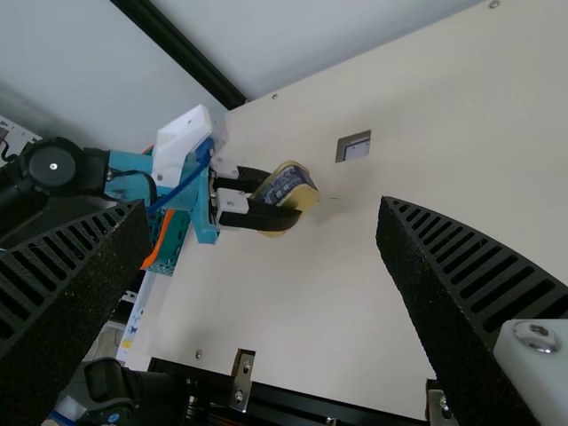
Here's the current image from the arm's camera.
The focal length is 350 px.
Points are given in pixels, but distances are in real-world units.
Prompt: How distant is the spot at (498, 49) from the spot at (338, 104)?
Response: 26.0 cm

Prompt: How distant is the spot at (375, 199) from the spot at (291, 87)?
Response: 39.1 cm

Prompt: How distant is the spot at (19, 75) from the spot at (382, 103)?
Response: 106.4 cm

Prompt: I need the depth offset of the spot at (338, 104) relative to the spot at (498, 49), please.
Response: 16.0 cm

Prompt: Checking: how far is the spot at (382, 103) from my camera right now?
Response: 58.1 cm

